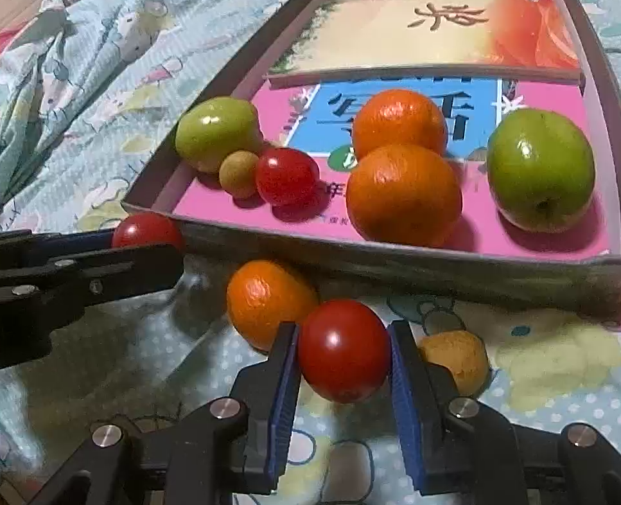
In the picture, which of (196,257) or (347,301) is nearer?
(347,301)

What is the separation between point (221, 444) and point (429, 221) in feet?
0.30

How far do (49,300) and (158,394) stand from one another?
0.08 metres

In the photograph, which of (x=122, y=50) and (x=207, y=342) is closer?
(x=207, y=342)

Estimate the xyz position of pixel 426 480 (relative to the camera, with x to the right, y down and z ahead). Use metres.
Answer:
(0.021, 0.045, 0.065)

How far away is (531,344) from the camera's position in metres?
0.12

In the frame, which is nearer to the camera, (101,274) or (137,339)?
(101,274)

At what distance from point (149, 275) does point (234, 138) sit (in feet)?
0.28

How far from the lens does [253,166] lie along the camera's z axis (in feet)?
0.60

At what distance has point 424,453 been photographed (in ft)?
0.23

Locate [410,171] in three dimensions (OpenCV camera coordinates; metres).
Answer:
(0.032, -0.026, 0.122)

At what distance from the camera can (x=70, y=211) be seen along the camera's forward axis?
10.14 inches

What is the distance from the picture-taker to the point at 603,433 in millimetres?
89

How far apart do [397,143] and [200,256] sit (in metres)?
0.11

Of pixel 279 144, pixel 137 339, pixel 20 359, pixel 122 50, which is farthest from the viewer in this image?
pixel 122 50

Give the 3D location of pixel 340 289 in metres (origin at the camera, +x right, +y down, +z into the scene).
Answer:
(0.012, 0.015, 0.155)

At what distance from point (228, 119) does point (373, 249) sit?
0.362 feet

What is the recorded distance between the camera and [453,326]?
0.13 meters

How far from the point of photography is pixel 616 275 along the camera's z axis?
9.2cm

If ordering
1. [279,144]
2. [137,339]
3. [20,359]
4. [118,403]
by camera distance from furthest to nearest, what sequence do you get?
[279,144] > [137,339] > [118,403] > [20,359]

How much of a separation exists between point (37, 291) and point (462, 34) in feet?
0.85

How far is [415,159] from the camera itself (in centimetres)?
12.4

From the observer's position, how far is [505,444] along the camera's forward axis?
0.209ft
